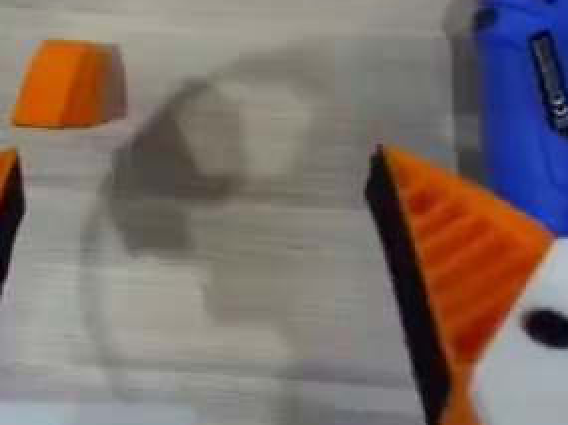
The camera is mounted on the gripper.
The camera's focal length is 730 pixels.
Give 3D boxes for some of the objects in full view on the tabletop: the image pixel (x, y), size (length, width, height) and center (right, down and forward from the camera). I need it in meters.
1. orange plastic block: [64, 82]; [0.039, 0.025, 0.087]; [-0.096, -0.058, 0.315] m

